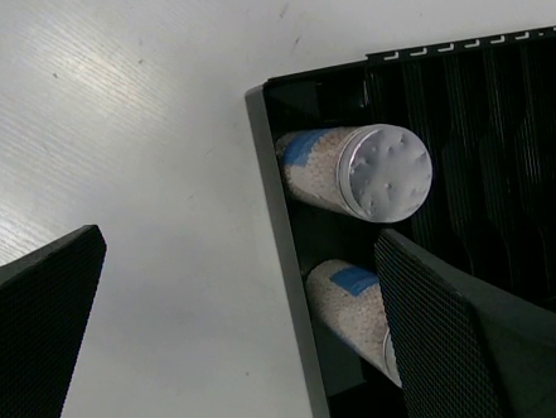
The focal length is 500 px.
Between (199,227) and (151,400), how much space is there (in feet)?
0.49

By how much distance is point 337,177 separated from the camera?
11.36 inches

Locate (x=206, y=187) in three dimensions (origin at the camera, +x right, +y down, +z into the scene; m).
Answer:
(-0.060, -0.018, 0.406)

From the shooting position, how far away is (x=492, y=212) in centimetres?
49.2

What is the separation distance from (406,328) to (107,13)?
0.34 meters

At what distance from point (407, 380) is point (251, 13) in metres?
0.35

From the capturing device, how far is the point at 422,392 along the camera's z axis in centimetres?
11.2

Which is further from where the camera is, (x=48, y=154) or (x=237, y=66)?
(x=237, y=66)

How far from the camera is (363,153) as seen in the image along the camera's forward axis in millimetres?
281

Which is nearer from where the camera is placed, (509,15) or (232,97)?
(232,97)

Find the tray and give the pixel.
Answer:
[291,288]

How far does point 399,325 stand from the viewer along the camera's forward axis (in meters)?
0.13

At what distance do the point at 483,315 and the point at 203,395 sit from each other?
1.256 ft

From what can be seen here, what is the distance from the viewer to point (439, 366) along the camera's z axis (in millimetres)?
102

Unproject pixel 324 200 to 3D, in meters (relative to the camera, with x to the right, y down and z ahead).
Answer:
(0.030, -0.006, 0.325)

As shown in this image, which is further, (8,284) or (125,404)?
(125,404)

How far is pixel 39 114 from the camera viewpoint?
1.178 ft

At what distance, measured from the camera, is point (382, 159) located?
0.28 m
